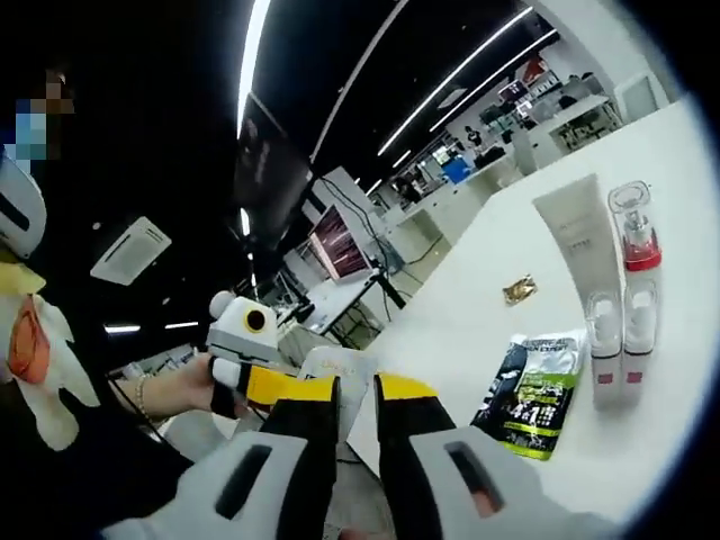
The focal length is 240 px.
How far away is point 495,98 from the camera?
360.4 centimetres

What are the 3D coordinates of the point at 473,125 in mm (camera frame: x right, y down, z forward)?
(2749, -3451, 4384)

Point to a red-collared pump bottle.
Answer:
(633,232)

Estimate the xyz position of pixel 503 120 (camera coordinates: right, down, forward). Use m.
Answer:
(3.174, -3.254, 3.668)

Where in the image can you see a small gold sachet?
(519,289)

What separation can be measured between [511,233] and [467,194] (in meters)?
2.158

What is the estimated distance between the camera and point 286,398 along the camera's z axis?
82 mm

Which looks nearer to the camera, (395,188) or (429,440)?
(429,440)

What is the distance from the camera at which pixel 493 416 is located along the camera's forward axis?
20.0cm

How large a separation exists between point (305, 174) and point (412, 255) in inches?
136.00

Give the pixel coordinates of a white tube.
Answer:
(575,232)

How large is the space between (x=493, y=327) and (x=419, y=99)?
209.17 inches

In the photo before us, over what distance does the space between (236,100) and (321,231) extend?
2.054 m

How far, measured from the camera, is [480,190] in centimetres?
241.4

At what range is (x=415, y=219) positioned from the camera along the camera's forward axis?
3859 mm

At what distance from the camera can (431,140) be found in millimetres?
4996

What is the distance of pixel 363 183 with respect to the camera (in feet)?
17.503

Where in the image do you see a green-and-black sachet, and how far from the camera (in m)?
(541,393), 0.171 m

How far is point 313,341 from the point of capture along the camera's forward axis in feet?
6.206

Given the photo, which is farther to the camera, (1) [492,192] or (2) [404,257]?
(2) [404,257]

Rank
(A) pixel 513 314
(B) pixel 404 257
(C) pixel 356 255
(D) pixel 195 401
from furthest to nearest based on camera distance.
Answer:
(B) pixel 404 257 > (C) pixel 356 255 > (A) pixel 513 314 > (D) pixel 195 401
